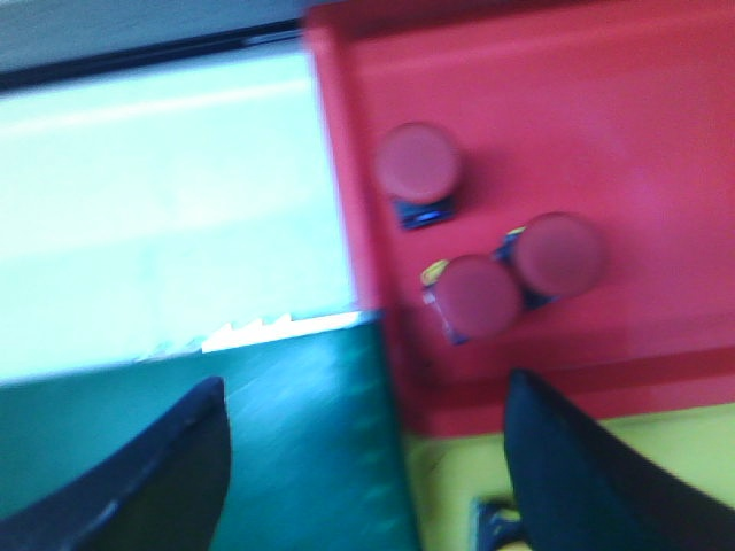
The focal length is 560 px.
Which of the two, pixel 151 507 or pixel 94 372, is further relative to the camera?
pixel 94 372

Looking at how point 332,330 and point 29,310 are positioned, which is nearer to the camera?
point 332,330

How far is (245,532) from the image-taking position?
245 mm

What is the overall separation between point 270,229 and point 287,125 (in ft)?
0.204

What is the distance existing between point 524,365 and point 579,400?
0.037 m

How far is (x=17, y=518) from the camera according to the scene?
0.221 feet

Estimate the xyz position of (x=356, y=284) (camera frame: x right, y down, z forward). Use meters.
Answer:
(-0.004, 0.011, 0.292)

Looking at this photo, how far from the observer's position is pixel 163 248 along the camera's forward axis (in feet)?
1.087

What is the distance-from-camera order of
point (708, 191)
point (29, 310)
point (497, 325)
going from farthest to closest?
1. point (29, 310)
2. point (708, 191)
3. point (497, 325)

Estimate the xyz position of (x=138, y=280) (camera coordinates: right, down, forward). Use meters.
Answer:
(-0.131, 0.011, 0.330)

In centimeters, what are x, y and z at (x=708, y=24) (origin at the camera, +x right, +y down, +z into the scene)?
(19.5, -13.4, 32.2)

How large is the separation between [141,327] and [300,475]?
140 millimetres

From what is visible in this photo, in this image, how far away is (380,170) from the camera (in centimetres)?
24.9

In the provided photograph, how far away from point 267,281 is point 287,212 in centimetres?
4.2

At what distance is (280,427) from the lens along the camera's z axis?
0.813 feet

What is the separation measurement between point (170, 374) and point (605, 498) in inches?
8.46

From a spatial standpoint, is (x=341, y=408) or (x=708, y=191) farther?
(x=708, y=191)

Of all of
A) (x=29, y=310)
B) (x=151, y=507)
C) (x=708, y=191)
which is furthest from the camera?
(x=29, y=310)

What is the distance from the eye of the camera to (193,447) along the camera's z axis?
92 millimetres

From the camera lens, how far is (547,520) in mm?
94

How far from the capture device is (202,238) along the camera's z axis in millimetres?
331

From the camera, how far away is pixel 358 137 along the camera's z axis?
0.313m
